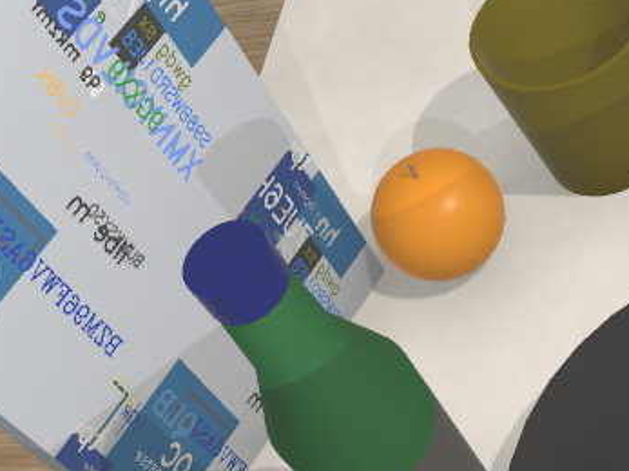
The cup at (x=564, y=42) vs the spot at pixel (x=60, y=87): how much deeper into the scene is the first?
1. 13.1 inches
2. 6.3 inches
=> 2
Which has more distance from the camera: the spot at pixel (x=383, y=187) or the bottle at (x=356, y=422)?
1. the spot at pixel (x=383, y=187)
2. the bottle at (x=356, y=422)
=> 1
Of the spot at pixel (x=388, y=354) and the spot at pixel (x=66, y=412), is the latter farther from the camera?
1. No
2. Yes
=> 2
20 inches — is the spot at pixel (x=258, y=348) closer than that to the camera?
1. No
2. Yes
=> 2
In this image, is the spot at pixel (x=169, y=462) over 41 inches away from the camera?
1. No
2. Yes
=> 1
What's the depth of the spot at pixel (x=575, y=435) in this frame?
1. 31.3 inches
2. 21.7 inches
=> 2
